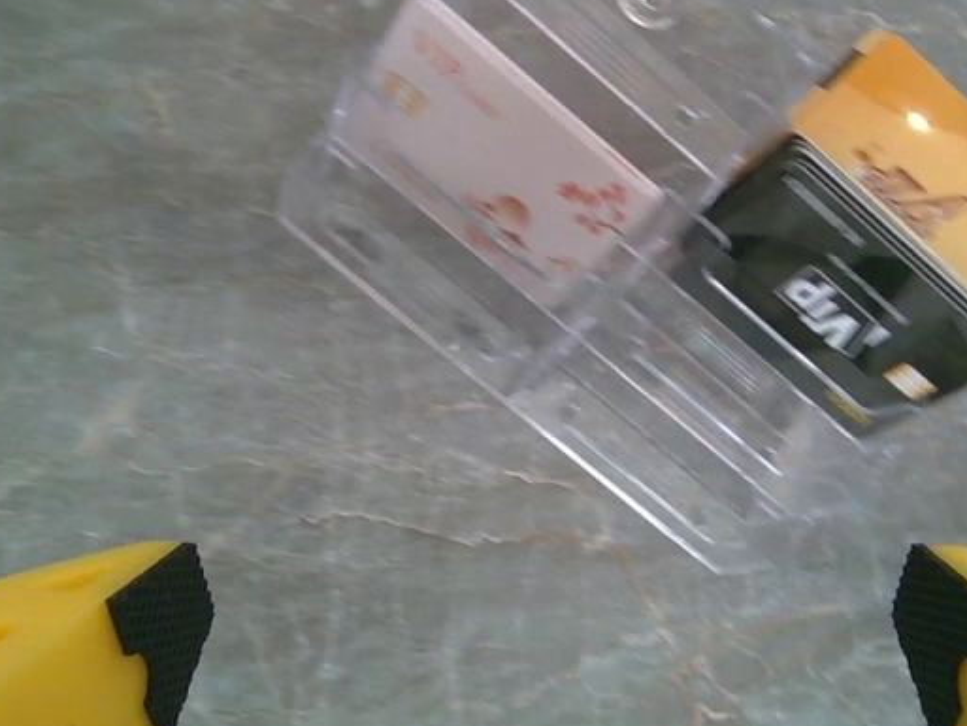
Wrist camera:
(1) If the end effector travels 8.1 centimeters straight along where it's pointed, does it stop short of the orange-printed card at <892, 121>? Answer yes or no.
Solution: Yes.
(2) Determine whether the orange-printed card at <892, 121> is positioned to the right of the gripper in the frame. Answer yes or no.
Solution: Yes.
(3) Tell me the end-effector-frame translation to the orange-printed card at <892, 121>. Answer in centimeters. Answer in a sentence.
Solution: The hand-frame displacement from the fingertips to the orange-printed card at <892, 121> is 9.1 centimeters right, 3.0 centimeters up and 13.2 centimeters forward.
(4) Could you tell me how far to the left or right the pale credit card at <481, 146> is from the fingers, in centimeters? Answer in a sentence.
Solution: For the fingers to line up with the pale credit card at <481, 146>, the hand should shift 2.1 centimeters left.
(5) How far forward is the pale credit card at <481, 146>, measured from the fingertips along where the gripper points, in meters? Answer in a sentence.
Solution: In the gripper's forward direction, the gap from the tips to the pale credit card at <481, 146> measures 0.143 meters.
